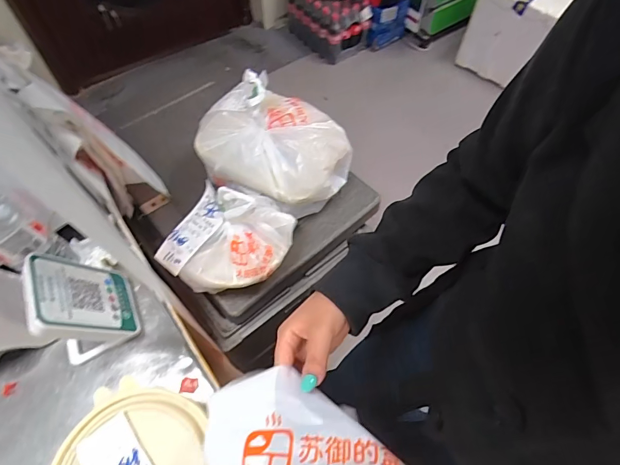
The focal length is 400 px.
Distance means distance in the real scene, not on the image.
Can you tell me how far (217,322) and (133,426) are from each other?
29.2 centimetres

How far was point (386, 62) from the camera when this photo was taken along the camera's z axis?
6.093ft

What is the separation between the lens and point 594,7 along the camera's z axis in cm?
19.9

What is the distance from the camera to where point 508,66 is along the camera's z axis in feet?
5.51

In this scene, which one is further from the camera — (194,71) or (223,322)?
(194,71)

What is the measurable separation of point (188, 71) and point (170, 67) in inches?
2.82

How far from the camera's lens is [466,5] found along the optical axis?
5.698ft

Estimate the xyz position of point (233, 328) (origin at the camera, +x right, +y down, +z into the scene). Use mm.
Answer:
(-134, 170, 713)

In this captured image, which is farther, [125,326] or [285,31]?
[285,31]

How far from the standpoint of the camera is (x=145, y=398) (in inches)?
17.73

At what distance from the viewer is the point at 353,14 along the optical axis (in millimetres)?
1690

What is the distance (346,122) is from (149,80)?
892mm

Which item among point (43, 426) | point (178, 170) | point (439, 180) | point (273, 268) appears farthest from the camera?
point (178, 170)

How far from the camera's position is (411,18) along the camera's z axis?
1.81 metres

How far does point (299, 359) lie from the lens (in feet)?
1.34

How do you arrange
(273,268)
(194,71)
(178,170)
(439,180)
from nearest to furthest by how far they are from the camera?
(439,180) → (273,268) → (178,170) → (194,71)

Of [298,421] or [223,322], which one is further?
[223,322]

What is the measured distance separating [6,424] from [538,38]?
6.266 feet

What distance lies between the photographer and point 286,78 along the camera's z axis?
1.83m

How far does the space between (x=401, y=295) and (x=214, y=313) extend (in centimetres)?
41.8

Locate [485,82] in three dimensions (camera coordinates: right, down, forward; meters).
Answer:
(0.750, -0.642, 1.726)

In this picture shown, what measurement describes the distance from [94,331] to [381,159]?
1.63 metres

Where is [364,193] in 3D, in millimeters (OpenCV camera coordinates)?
(109, -77, 803)
